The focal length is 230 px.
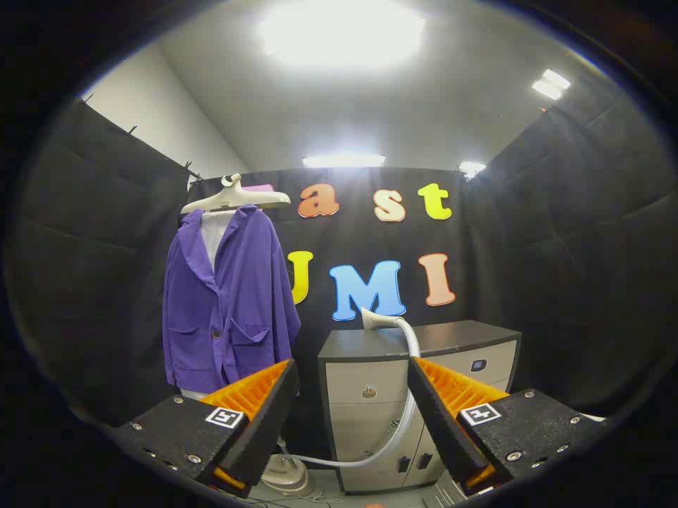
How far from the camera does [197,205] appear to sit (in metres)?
0.65

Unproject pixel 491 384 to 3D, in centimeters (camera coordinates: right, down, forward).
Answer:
(37.7, 37.0, 39.1)

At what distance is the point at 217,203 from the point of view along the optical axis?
25.29 inches

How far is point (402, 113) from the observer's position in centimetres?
207.9

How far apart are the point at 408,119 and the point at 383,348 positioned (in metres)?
2.75

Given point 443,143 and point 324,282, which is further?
point 443,143

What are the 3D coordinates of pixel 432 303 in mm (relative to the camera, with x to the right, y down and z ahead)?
(440, 264, 1008)

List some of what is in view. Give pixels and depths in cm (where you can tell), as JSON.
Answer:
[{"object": "purple jacket", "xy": [228, 303], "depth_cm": 49.8}, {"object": "hanger", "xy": [234, 197]}, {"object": "steamer", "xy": [376, 319], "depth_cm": 72.1}, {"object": "cabinet", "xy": [387, 396], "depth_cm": 42.8}]

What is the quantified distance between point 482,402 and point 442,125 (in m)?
3.07

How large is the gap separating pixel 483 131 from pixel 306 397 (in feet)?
11.40

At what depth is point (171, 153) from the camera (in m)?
1.41

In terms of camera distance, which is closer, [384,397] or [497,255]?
[384,397]

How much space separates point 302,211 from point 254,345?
91.5 centimetres

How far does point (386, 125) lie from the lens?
2342 mm

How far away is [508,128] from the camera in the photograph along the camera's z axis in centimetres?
191.3

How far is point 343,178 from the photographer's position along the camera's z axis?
130.8 cm

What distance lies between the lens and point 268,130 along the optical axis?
2.37 metres

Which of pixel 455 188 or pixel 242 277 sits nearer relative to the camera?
pixel 242 277
